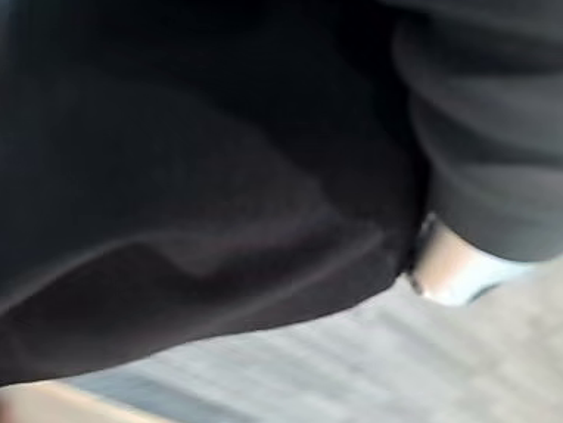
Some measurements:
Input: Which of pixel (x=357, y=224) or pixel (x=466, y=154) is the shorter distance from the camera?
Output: Pixel (x=466, y=154).
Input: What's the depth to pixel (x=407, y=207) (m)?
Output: Pixel (x=407, y=207) sits about 0.106 m away.
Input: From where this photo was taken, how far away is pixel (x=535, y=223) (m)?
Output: About 0.088 m from the camera.
